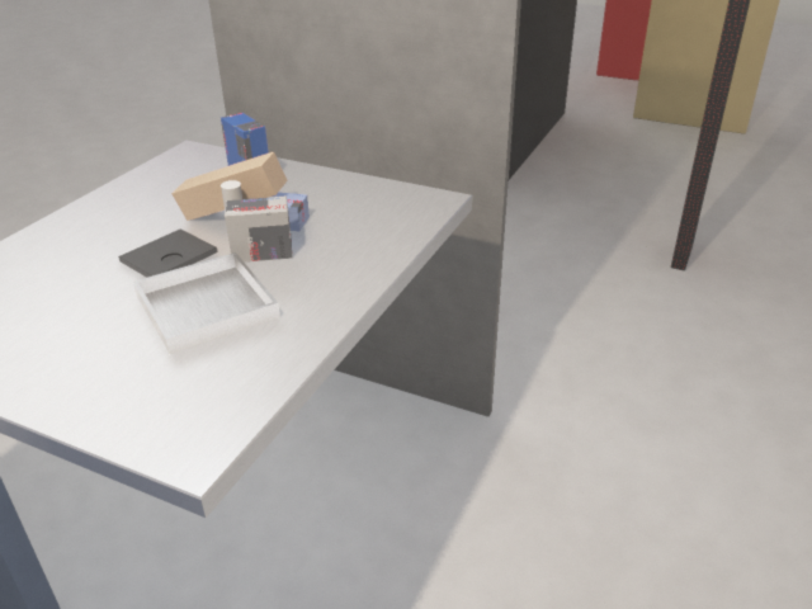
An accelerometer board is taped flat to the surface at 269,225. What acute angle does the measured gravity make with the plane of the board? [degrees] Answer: Around 0°.
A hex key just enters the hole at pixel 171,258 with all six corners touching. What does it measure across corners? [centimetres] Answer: Around 3.0 cm.
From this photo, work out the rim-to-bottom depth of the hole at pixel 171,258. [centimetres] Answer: Around 0.3 cm.
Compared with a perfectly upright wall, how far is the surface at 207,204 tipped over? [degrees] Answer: Around 0°.
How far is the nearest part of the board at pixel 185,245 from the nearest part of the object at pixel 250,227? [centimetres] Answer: Around 2.2 cm.
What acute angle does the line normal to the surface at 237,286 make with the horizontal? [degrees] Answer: Around 90°.
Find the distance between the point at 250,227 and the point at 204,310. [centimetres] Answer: Around 14.3 cm.
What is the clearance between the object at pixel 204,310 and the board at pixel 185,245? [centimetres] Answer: Around 2.0 cm.
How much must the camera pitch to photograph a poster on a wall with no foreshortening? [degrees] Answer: Around 34°.
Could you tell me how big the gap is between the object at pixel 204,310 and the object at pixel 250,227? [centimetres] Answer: Around 0.9 cm.
